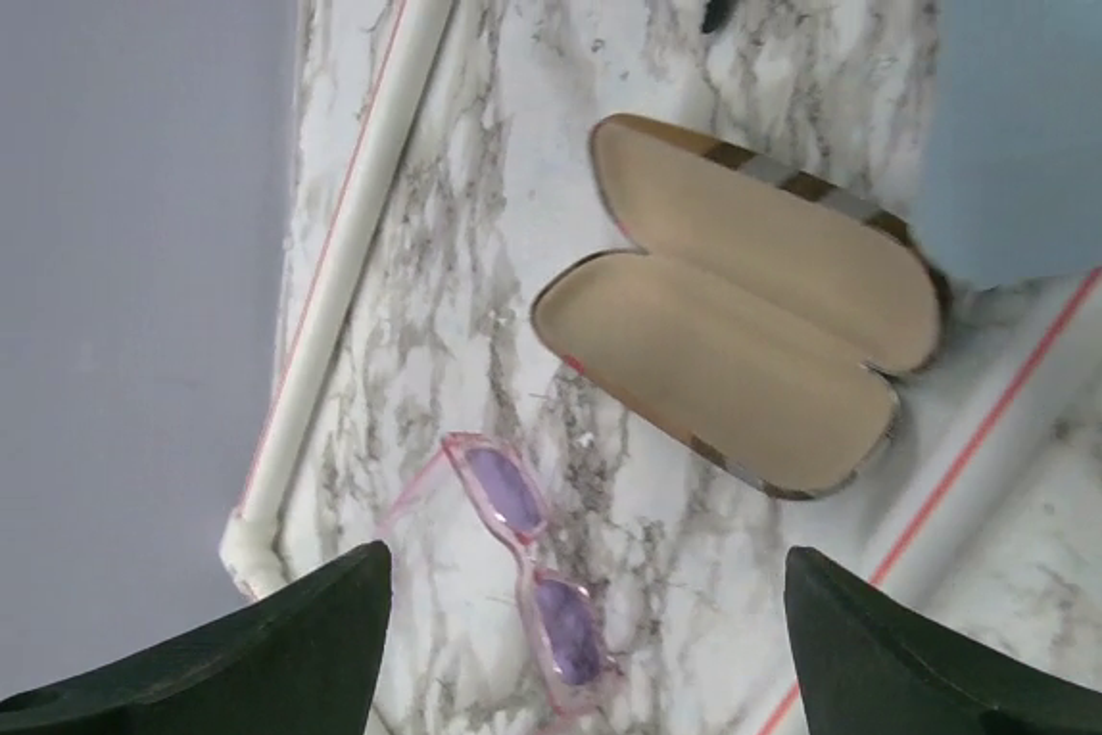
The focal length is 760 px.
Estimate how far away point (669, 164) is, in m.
0.274
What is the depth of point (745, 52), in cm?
30.2
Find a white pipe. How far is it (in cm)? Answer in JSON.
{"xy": [1060, 344], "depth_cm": 20.9}
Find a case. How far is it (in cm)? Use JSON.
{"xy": [770, 302], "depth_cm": 28.7}
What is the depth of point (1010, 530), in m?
0.242
